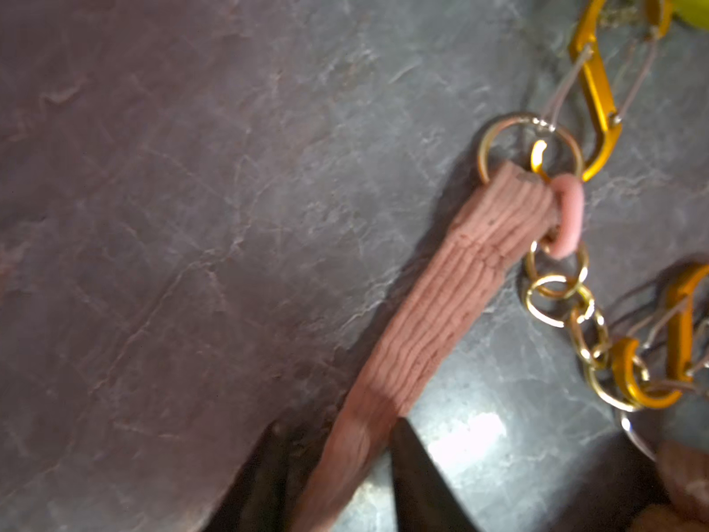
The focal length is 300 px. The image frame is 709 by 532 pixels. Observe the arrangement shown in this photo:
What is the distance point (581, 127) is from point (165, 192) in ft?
0.45

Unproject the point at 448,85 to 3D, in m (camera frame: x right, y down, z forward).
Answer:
(0.030, -0.054, 0.098)

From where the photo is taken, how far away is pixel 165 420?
3.71 inches

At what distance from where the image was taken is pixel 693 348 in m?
0.10

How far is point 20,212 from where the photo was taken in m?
0.09

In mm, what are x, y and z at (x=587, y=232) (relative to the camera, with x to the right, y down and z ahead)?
(77, -10, 104)

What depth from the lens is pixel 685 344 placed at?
0.342 ft

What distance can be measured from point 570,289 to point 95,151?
157 millimetres

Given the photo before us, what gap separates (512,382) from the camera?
103 mm

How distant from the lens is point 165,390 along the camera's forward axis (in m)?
0.09

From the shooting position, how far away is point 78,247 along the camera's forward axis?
9.0 cm

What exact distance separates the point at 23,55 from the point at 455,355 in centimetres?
16.3

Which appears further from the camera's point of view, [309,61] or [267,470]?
[309,61]

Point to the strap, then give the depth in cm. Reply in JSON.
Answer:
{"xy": [446, 286], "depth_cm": 9.3}

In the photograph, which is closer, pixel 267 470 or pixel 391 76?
pixel 267 470

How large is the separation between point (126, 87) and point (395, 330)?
0.11 m

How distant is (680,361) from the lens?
0.10m
